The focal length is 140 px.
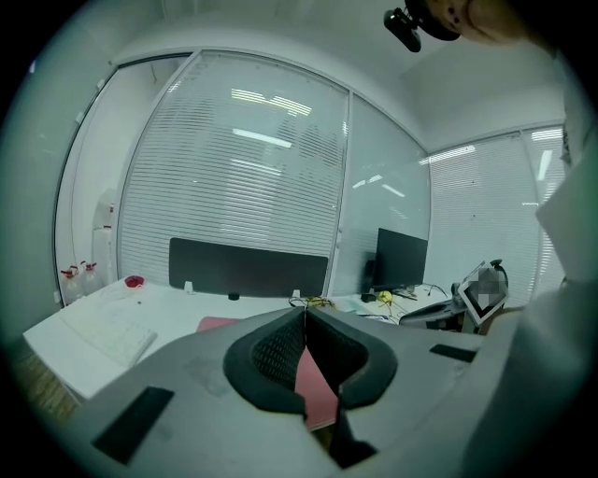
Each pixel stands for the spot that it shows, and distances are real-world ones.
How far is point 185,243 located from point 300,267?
0.551 meters

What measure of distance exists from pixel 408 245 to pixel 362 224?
0.376m

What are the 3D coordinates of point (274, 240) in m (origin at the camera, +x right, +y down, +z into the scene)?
(-0.134, 0.006, 0.694)

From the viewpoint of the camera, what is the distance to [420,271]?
35.88 inches

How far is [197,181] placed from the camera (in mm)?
548

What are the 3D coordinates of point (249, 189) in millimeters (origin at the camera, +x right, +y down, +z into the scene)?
(-251, -238, 636)

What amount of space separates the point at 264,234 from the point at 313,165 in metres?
0.471

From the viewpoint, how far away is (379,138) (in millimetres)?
926

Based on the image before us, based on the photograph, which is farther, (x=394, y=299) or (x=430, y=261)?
(x=430, y=261)

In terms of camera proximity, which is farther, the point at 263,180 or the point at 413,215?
the point at 413,215

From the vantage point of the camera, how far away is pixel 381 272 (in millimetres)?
770

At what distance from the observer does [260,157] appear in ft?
2.103

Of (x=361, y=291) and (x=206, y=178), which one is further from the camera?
(x=361, y=291)

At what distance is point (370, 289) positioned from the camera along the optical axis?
899mm

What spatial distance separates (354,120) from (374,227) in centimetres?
81.4

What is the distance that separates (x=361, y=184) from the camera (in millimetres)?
864

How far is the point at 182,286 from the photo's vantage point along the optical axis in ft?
1.695

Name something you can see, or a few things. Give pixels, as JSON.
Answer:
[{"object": "mat", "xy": [313, 387]}]
